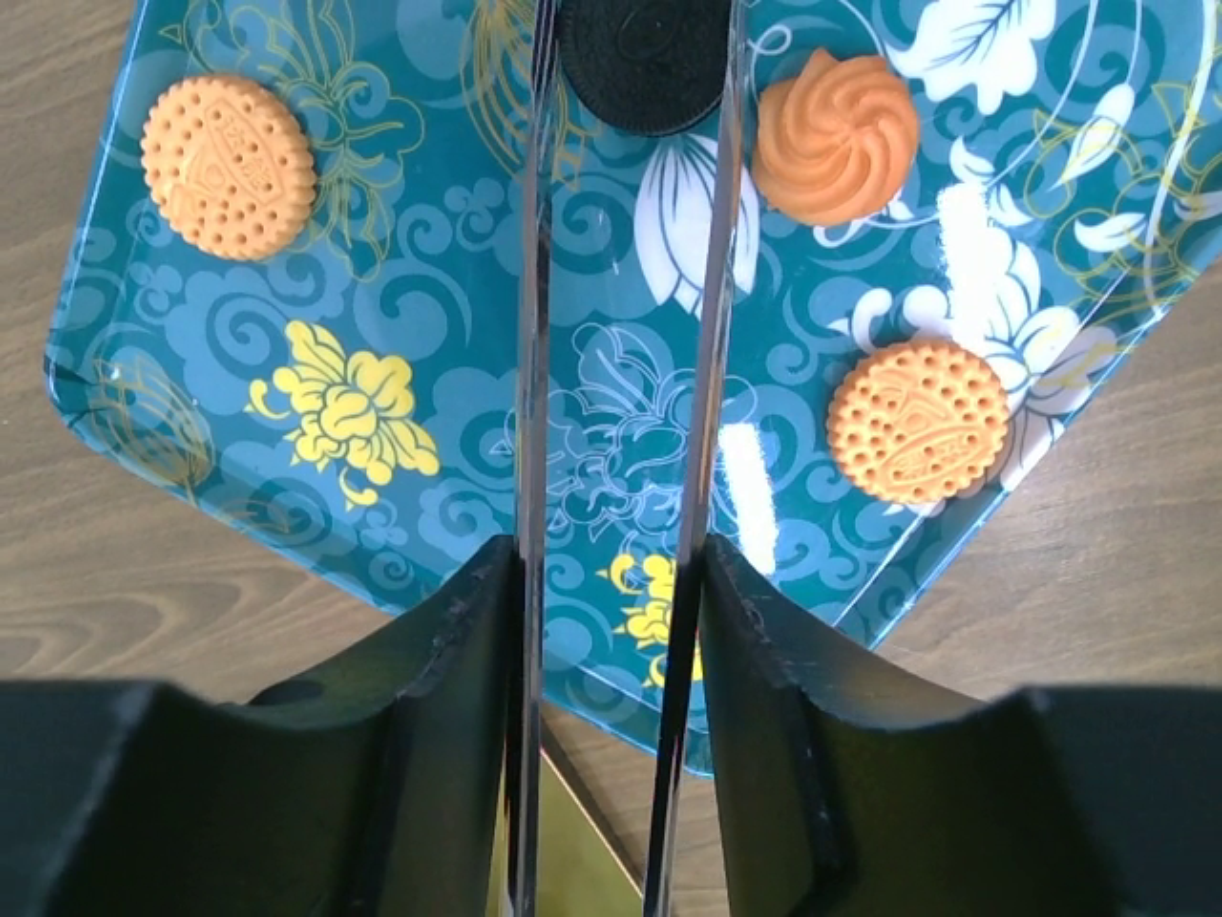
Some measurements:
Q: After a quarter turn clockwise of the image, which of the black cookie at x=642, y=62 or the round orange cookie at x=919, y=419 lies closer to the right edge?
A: the black cookie
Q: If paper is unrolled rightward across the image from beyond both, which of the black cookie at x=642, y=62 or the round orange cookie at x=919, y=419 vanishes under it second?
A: the round orange cookie
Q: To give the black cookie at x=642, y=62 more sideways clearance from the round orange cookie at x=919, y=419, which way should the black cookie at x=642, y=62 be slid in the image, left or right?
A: left
